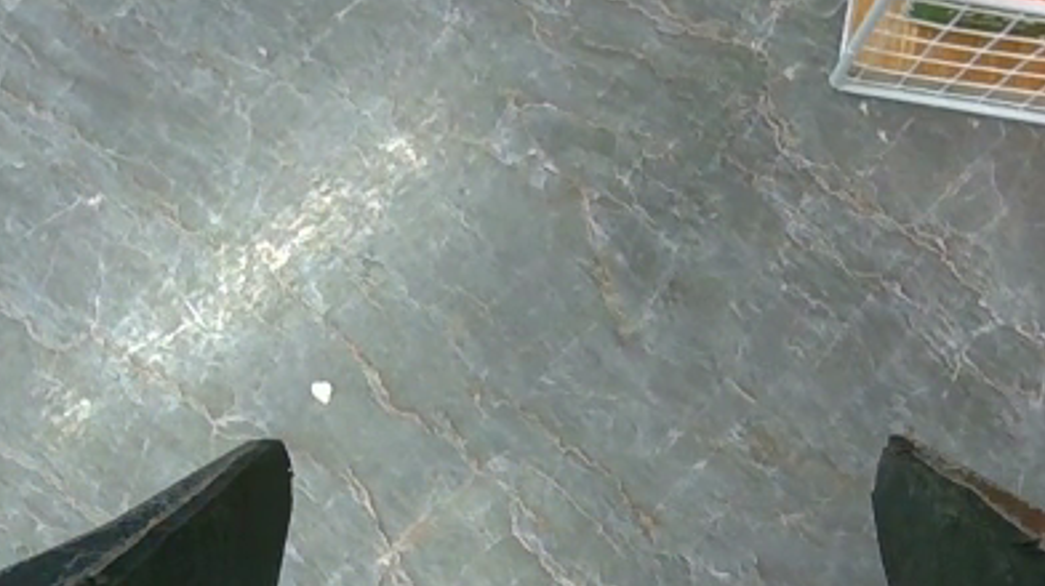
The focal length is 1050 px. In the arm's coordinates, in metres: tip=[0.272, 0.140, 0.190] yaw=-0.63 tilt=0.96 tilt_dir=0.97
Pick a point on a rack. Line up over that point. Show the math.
Rack: pixel (926, 41)
Spot straight below the gripper: (604, 447)
Error right in the image ~ 0.089 m
Error up in the image ~ 0.110 m
Image right, in the arm's axes = (cos(yaw), sin(yaw)) = (cos(-0.63), sin(-0.63)) = (0.808, -0.589)
Image up, in the arm's axes = (-sin(yaw), cos(yaw)) = (0.589, 0.808)
Move = error right * image right + error up * image up = 0.089 * (0.808, -0.589) + 0.110 * (0.589, 0.808) = (0.137, 0.036) m
Goal = tip + move = (0.272, 0.140) + (0.137, 0.036) = (0.409, 0.176) m
Distance to move = sqrt(0.137**2 + 0.036**2) = 0.142 m
Already lined up (within 0.02 m)? 0.142 >= 0.02, so no
